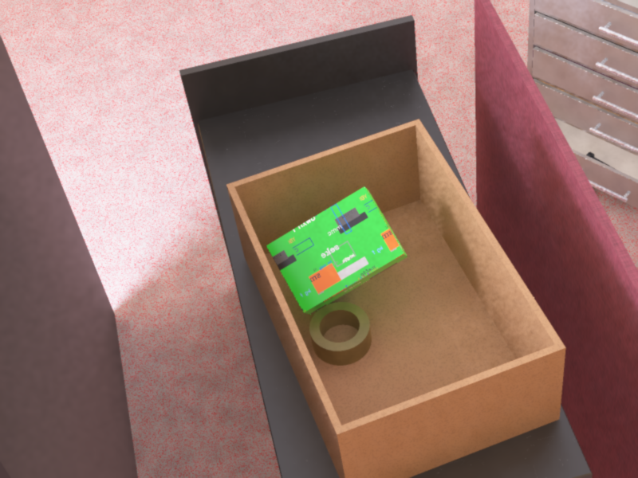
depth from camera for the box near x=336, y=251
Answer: approximately 2.14 meters
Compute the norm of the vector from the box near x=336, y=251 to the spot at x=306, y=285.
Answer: approximately 0.09 meters
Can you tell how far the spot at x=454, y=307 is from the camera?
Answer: approximately 2.22 meters
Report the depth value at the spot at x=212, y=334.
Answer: approximately 3.03 meters
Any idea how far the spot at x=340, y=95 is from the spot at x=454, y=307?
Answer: approximately 0.67 meters
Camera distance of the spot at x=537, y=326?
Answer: approximately 1.93 meters
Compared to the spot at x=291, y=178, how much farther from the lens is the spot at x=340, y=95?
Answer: approximately 0.42 meters
